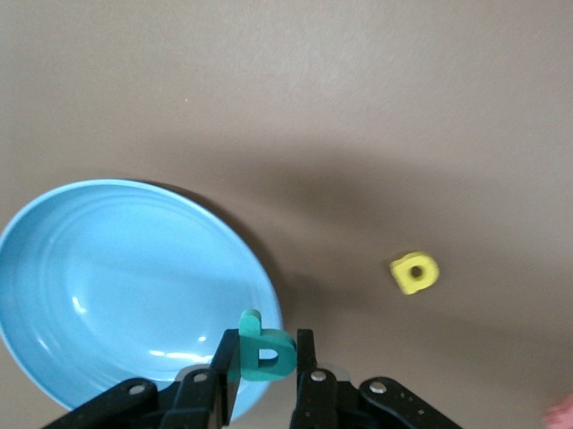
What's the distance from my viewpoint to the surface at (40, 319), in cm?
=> Roughly 25.5 cm from the viewpoint.
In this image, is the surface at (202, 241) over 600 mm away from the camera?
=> No
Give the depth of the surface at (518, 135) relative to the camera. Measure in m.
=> The surface at (518, 135) sits about 0.201 m away.
